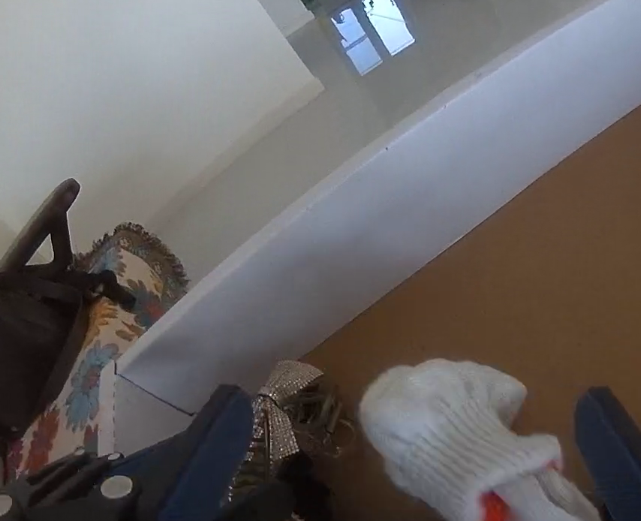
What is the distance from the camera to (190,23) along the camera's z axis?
162.9 centimetres

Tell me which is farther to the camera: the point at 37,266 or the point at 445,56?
the point at 445,56

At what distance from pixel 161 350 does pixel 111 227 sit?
1935 mm

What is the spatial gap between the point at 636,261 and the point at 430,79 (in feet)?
5.134

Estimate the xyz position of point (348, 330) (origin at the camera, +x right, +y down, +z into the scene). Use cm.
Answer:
(1.8, 4.6, 30.4)

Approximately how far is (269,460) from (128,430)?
9.7 cm

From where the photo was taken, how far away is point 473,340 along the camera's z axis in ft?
0.797

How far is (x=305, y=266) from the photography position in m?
0.277

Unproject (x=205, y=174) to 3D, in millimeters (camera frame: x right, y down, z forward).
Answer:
(-525, -379, 2011)

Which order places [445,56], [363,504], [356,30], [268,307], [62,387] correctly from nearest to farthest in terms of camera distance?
1. [363,504]
2. [268,307]
3. [62,387]
4. [445,56]
5. [356,30]

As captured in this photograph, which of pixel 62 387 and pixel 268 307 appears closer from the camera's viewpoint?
pixel 268 307

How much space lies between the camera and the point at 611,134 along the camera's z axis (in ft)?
0.857

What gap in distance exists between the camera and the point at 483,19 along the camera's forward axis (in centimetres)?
171.9

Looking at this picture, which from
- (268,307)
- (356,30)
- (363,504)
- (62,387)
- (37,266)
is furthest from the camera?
(356,30)

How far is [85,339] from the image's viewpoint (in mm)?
766

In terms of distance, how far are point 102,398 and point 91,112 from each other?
1.774 m

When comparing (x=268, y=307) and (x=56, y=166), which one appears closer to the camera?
(x=268, y=307)

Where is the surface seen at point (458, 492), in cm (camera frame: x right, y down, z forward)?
(4.2, 7.6, 13.2)

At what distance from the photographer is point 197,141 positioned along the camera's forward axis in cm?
191.4

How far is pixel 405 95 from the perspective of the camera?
161.4 centimetres

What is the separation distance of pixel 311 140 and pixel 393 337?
62.54 inches

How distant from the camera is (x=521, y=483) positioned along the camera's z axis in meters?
0.123

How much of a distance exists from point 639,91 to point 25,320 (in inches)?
36.71
